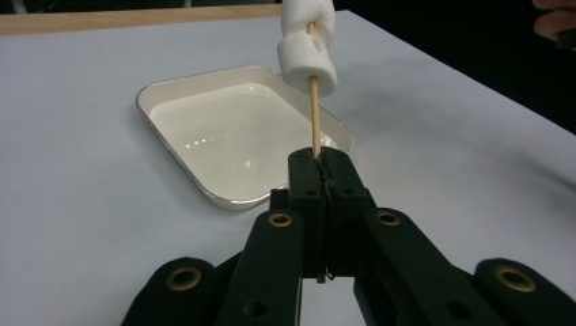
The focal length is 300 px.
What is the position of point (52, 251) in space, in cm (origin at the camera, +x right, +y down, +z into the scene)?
(-13.1, 4.9, 16.3)

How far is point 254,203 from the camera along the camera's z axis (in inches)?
8.00

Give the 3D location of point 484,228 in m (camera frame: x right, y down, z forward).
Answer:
(0.171, 0.057, 0.255)

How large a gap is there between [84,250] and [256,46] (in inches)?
12.64

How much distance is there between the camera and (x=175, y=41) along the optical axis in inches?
14.18

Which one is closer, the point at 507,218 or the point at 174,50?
the point at 507,218

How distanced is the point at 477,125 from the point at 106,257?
0.430 metres

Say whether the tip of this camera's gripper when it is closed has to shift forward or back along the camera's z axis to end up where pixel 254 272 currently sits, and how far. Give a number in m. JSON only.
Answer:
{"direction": "back", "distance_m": 0.057}

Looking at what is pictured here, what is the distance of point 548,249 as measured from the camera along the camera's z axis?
256 millimetres

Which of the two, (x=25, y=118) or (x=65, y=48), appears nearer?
(x=25, y=118)

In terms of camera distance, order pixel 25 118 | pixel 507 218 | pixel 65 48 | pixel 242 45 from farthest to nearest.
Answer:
1. pixel 242 45
2. pixel 65 48
3. pixel 507 218
4. pixel 25 118

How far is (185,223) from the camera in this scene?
0.634 feet

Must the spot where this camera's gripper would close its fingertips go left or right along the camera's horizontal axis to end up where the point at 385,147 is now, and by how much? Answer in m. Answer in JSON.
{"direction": "right", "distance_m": 0.091}

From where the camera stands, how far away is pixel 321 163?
0.334 ft

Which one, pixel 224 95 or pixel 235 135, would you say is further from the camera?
pixel 224 95

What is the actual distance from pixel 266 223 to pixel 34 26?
0.442 metres

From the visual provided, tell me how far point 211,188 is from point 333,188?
0.150 m

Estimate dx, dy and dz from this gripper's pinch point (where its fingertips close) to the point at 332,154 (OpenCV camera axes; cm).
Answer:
(0.6, -1.1, -0.9)

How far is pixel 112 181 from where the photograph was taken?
203 millimetres

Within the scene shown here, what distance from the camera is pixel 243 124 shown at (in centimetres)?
27.5

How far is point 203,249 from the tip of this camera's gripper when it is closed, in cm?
10.5

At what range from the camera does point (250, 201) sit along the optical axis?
198 millimetres

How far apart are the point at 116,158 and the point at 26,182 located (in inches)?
2.08

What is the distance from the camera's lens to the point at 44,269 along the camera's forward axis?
0.511 feet

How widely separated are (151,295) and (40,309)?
0.141 meters

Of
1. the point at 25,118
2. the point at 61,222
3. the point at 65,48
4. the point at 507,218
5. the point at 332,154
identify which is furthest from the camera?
the point at 65,48

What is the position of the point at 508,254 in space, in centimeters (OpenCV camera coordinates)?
(18.1, 7.5, 24.0)
